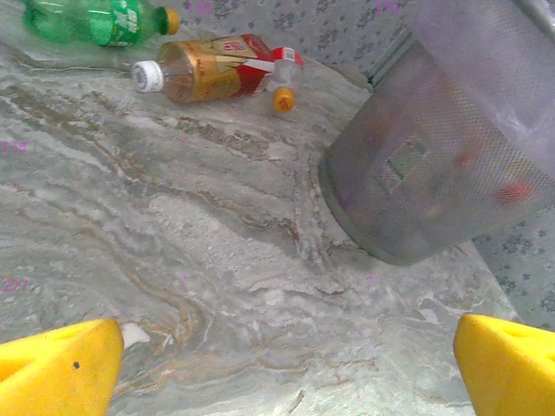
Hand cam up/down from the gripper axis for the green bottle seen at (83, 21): up
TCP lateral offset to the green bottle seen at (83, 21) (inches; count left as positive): 8
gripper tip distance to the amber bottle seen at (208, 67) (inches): 14
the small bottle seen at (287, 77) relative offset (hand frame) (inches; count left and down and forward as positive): [0, -1, 17]
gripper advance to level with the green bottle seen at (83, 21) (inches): 12
